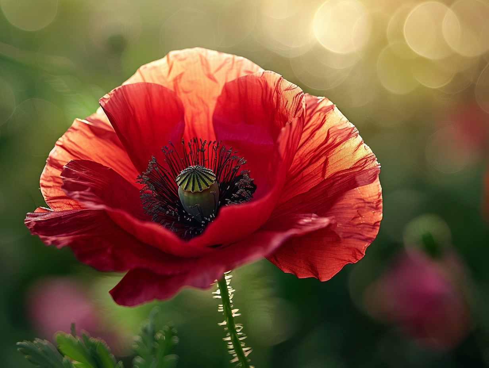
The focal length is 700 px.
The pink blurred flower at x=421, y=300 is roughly 40 millimetres across.
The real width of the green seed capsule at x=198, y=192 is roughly 10 millimetres.
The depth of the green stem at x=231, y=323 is 156 millimetres.
